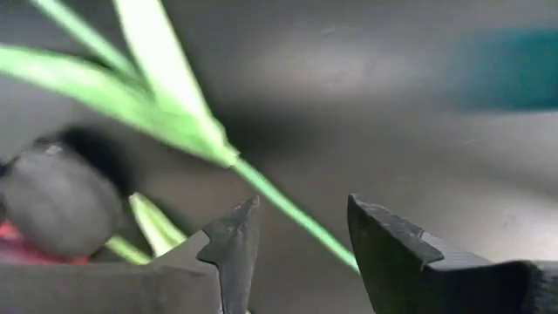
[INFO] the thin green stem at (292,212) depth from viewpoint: 166 millimetres
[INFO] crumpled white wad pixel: not visible
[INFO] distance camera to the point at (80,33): 114 millimetres
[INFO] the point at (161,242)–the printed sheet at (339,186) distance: not in frame
